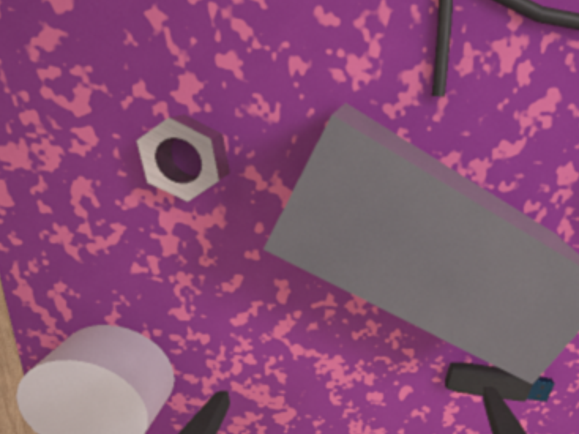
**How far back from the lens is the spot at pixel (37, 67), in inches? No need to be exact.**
About 7 inches

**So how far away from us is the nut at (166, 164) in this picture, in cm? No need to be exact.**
About 18 centimetres

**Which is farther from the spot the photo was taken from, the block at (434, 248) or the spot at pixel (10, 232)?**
The spot at pixel (10, 232)

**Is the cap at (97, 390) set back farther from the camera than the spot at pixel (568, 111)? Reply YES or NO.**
YES

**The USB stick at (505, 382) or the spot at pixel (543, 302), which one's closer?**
The spot at pixel (543, 302)

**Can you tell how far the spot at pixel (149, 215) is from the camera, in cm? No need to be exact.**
About 20 centimetres

